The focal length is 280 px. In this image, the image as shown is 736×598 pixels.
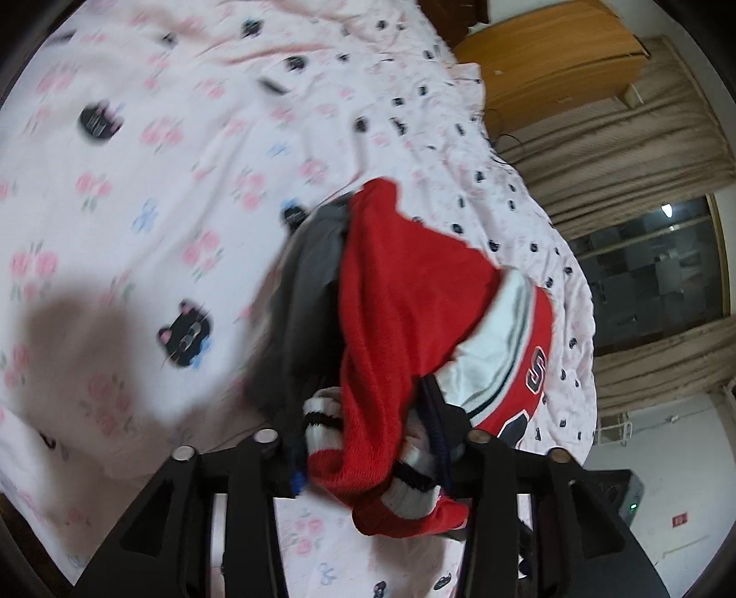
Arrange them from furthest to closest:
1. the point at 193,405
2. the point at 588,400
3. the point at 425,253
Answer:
the point at 588,400, the point at 425,253, the point at 193,405

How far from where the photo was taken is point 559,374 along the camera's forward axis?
0.685m

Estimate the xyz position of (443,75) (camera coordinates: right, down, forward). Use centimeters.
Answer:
(19.3, -60.8, 52.1)

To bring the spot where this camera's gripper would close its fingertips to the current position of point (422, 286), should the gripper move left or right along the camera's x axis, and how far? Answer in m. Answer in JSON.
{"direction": "right", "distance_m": 0.027}

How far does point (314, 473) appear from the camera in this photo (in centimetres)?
6.9

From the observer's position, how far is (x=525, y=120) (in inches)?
51.97

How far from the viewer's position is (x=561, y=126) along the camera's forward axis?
4.144 ft

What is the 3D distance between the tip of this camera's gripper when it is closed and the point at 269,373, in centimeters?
5.0

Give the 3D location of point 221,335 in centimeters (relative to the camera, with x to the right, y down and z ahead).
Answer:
(-7.0, 1.1, 12.0)

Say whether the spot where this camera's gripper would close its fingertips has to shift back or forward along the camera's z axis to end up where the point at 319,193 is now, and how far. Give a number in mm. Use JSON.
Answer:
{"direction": "forward", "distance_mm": 63}

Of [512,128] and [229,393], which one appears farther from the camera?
[512,128]

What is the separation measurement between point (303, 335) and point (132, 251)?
3.47 inches

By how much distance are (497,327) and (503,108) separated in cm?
159.3

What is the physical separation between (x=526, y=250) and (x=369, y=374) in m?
0.696

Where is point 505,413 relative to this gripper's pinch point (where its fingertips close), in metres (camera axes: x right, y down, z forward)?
(0.087, 0.030, 0.026)

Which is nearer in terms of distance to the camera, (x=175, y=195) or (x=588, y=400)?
(x=175, y=195)

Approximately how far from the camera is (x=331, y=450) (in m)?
0.073

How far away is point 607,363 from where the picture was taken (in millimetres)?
1567

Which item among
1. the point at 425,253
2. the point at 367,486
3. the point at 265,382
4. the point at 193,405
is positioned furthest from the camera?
the point at 425,253

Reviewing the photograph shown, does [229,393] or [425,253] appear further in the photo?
[425,253]

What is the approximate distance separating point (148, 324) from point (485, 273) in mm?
195

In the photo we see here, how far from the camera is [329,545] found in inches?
4.95

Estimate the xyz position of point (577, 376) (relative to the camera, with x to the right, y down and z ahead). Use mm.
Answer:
(702, 220, 741)

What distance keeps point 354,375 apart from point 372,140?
274 millimetres

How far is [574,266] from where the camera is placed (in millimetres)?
741

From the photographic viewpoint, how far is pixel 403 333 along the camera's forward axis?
0.110 m

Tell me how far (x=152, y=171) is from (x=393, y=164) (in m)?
0.261
